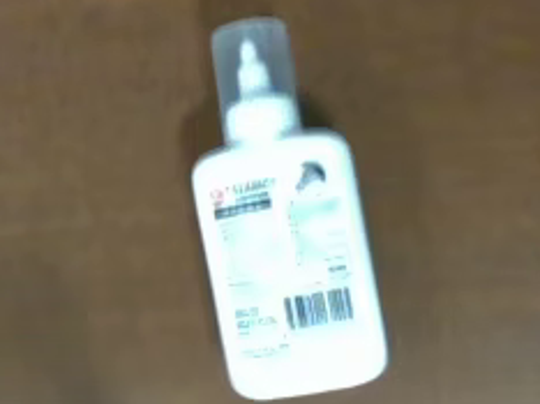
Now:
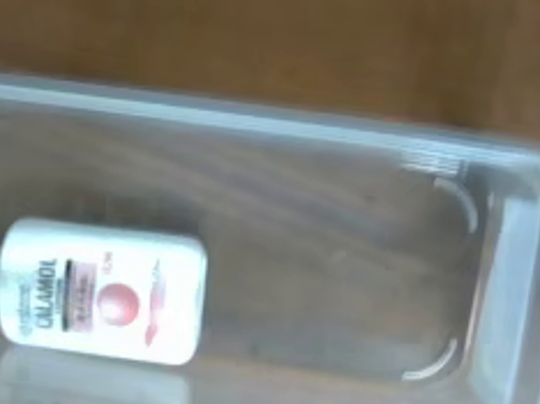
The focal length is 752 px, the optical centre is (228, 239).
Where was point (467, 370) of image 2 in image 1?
out of view
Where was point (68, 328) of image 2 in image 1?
out of view
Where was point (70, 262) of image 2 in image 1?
out of view
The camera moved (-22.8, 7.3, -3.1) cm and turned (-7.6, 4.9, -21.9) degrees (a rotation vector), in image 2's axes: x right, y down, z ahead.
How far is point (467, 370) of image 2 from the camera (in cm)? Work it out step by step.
Same point in image 1: out of view, so can't triangulate
Depth ~ 37.6 cm
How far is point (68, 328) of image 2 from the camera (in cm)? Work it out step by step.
Same point in image 1: out of view, so can't triangulate
Depth ~ 36.1 cm
